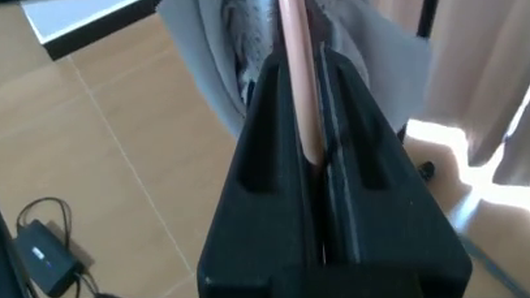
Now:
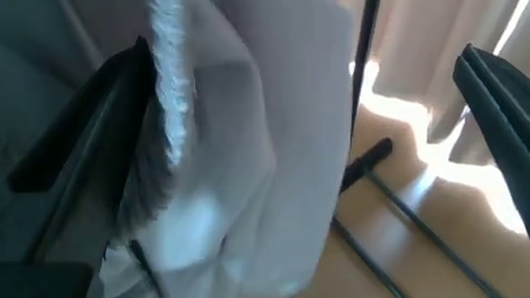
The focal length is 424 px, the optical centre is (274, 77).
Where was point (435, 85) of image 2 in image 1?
[473, 110]
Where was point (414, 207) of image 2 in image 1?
[460, 229]
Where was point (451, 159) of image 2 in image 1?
[495, 181]
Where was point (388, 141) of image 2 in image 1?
[430, 164]
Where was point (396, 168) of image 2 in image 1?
[439, 191]
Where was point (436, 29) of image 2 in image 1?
[476, 57]
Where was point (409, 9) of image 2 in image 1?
[448, 39]
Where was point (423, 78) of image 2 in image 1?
[461, 104]
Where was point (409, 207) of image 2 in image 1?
[455, 229]
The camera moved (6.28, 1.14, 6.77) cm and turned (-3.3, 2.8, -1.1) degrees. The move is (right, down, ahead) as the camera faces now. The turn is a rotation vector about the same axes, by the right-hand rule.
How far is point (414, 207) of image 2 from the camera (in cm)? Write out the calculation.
Match in image 1: (460, 229)
Lens distortion: small
Without the rotation = (460, 229) rotated by (3.3, -2.8, 1.1) degrees = (430, 203)
Disparity in x = 430 - 414 = 16 px
Pixels from centre = 430 - 274 = 156 px
Depth = (focal length * move right - pixels from centre * move ahead) / disparity = (424 * 6.28 - 156 * 6.77) / 16 = (2662.72 - 1056.12) / 16 = 1606.6 / 16 = 100.4 cm
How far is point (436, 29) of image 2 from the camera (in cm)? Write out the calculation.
Match in image 1: (476, 57)
Lens distortion: small
Without the rotation = (476, 57) rotated by (3.3, -2.8, 1.1) degrees = (452, 37)
Disparity in x = 452 - 436 = 16 px
Pixels from centre = 452 - 274 = 178 px
Depth = (focal length * move right - pixels from centre * move ahead) / disparity = (424 * 6.28 - 178 * 6.77) / 16 = (2662.72 - 1205.06) / 16 = 1457.66 / 16 = 91.1 cm
